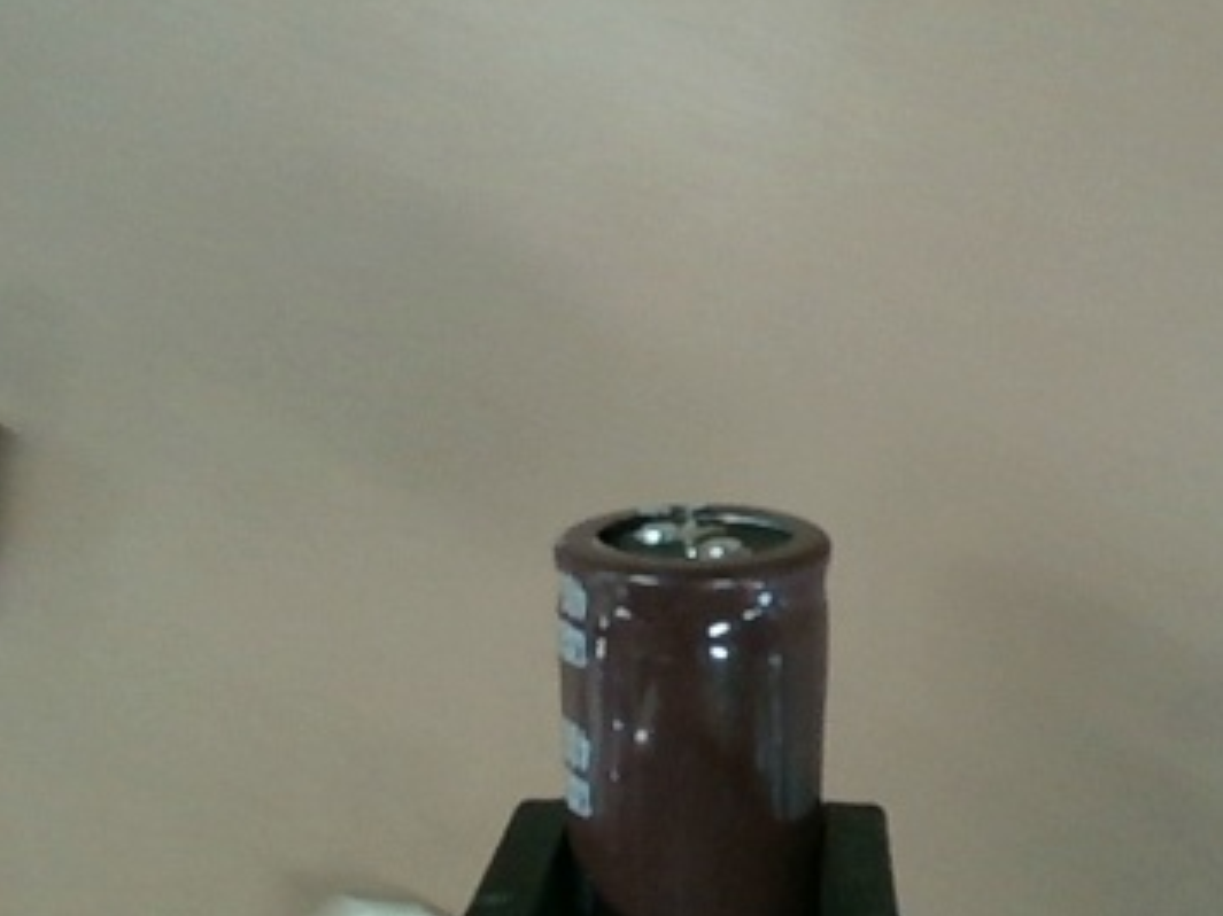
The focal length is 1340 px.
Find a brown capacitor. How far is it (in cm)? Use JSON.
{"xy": [694, 614], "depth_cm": 13.3}
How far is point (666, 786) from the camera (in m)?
0.135
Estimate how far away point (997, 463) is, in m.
0.289
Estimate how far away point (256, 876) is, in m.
0.328
